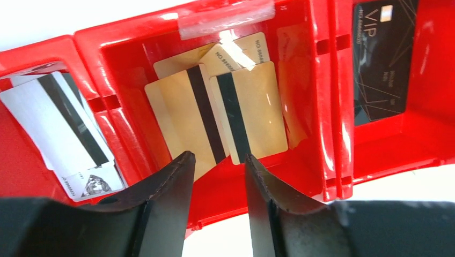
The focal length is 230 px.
Operator: To get the tan-gold card at (245, 88) over to the dark bluish VIP card at (384, 17), would it have to go right or left in the image?
A. right
B. left
Robot: A
Operator: With respect to the tan-gold card at (245, 88), does the dark bluish VIP card at (384, 17) appear down or up in the frame?
A. up
B. down
Robot: A
Operator: The dark bluish VIP card at (384, 17) is the destination. Which way should the gold card at (184, 61) be pushed: left or right?
A. left
B. right
Robot: B
Operator: Is the width of the tan-gold card at (245, 88) under 92 mm?
A. No
B. Yes
Robot: B
Operator: I need the image direction: is the gold card at (184, 61) up or down from the dark bluish VIP card at (384, 17) in this shot?
A. down
B. up
Robot: A
